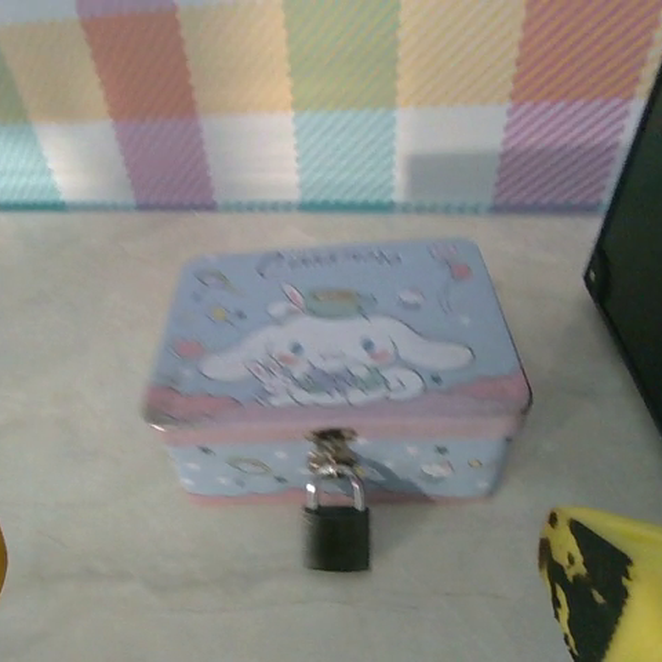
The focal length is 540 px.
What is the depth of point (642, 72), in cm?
39.5
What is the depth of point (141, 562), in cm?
27.8
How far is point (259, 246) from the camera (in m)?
0.47
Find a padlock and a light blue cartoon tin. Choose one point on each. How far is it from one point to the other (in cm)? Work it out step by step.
Padlock: pixel (338, 530), depth ≈ 25.2 cm
Light blue cartoon tin: pixel (381, 341), depth ≈ 26.4 cm
Difference in the image plane ≈ 9.1 cm
Depth difference = 26.4 - 25.2 = 1.2 cm
Straight-line distance = √(difference in the image plane² + depth difference²) = √(9.1² + 1.2²) = 9.2 cm
